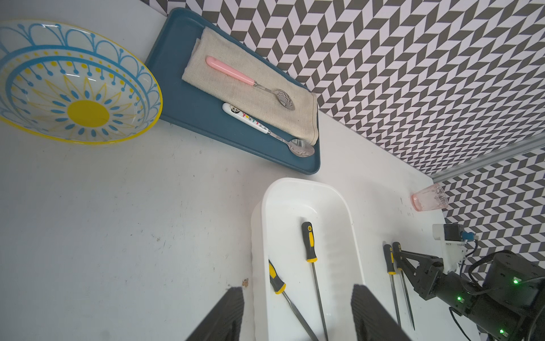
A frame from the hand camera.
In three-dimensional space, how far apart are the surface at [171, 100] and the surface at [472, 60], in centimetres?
61.3 centimetres
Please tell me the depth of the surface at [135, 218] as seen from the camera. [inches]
8.6 inches
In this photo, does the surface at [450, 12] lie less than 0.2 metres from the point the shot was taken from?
nope
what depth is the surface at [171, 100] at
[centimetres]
28.2 centimetres
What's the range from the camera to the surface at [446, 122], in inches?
22.9 inches
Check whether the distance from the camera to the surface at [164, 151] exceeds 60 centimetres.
nope
